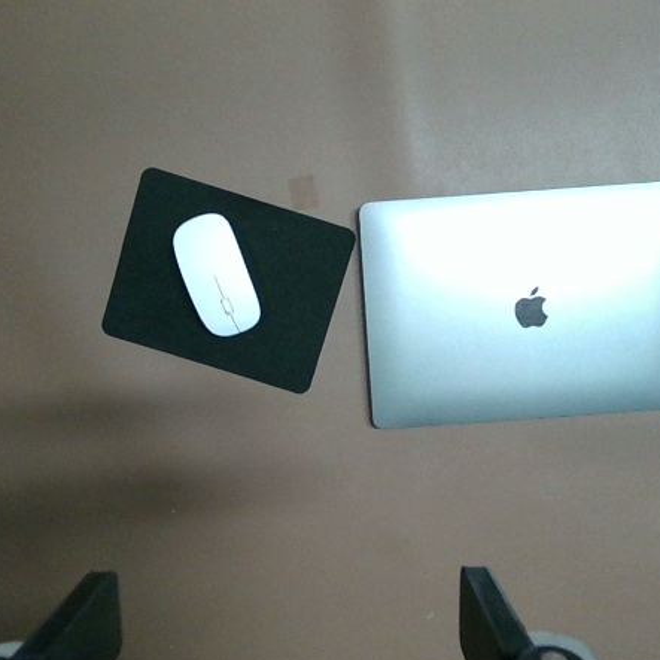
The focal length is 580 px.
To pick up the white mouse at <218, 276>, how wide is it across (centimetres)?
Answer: My estimate is 5.6 cm.
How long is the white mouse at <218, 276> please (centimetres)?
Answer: 11.2 cm, roughly.
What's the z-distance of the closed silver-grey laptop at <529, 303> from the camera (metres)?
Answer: It's roughly 0.532 m from the lens.
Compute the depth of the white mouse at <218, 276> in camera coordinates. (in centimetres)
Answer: 51.8 cm.
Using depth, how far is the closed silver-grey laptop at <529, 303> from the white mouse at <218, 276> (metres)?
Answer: I get 0.286 m.
